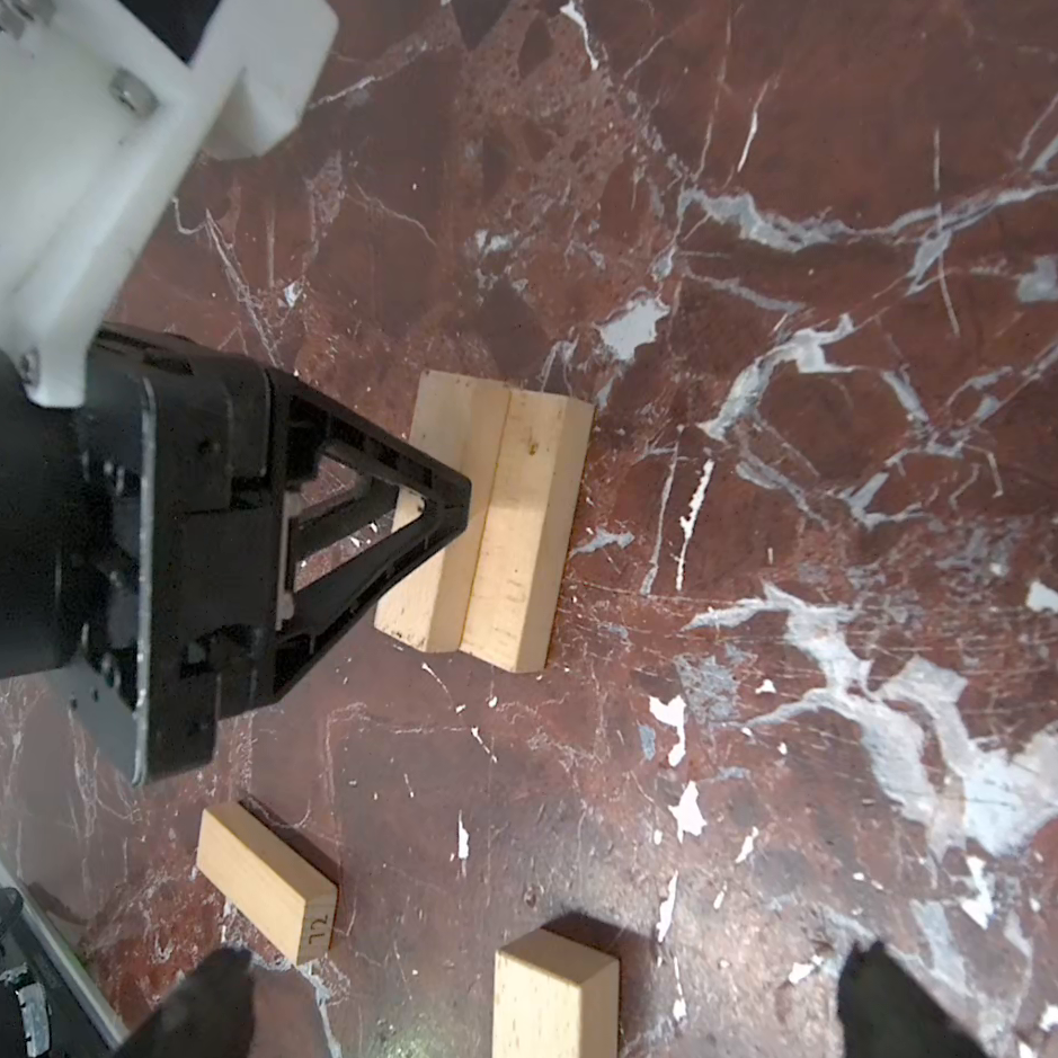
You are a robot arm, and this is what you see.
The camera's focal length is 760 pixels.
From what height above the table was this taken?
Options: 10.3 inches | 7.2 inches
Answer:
7.2 inches
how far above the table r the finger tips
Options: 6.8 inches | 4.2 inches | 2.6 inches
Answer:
4.2 inches
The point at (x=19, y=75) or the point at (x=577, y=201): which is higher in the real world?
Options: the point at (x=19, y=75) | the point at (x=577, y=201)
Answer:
the point at (x=19, y=75)
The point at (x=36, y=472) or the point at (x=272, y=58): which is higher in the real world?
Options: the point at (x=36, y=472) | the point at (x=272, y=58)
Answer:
the point at (x=36, y=472)
